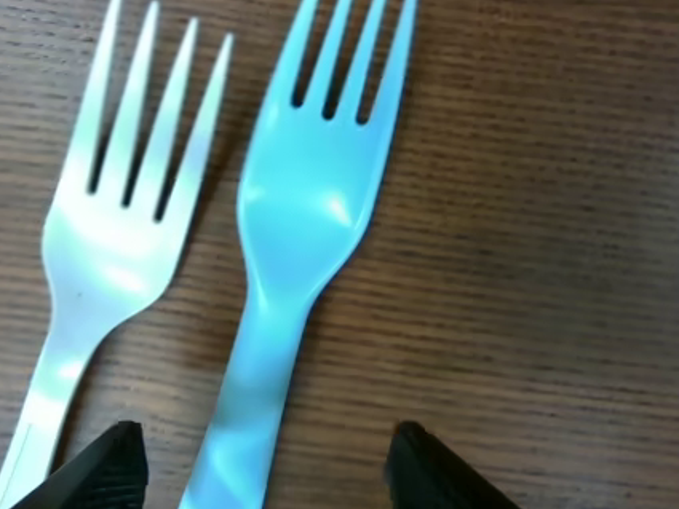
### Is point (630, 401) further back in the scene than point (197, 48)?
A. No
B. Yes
B

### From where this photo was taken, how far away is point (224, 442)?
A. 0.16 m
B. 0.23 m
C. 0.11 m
C

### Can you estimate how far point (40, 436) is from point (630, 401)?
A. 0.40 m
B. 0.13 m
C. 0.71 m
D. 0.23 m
B

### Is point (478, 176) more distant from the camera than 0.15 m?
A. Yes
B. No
B

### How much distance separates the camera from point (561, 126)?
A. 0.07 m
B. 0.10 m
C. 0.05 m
B

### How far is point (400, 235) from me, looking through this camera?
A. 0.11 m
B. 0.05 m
A

